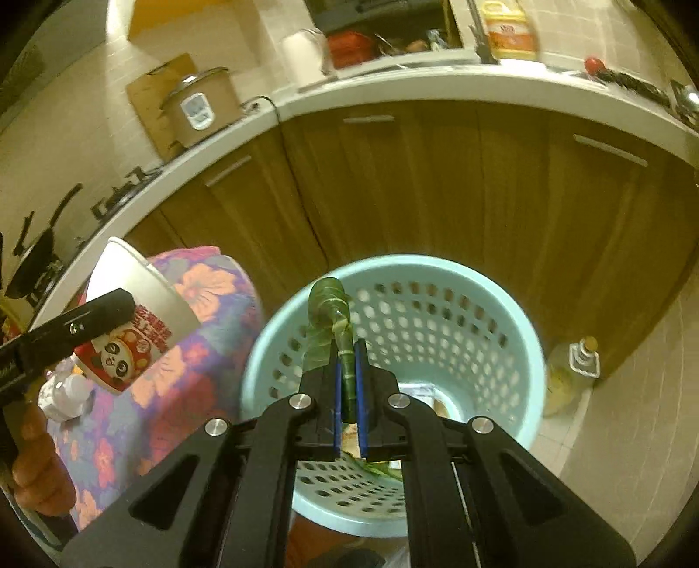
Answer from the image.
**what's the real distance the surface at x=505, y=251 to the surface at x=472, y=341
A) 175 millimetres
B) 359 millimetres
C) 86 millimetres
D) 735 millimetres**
B)

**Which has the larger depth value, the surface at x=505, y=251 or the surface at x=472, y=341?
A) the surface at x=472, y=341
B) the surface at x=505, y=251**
B)

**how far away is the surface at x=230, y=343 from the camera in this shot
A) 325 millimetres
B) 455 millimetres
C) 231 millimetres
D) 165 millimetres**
C)

